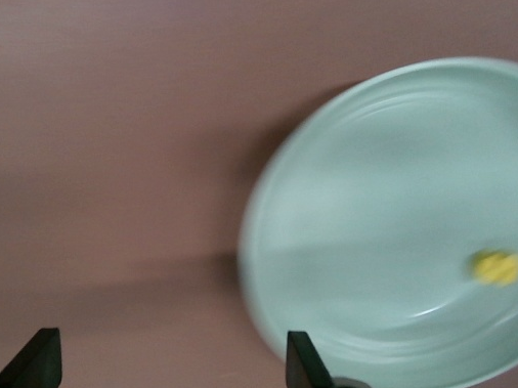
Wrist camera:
To line the gripper up with the green plate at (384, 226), it needs to move 120 mm right.
Along the tool axis, the green plate sits beyond the tool tip by 75 mm.
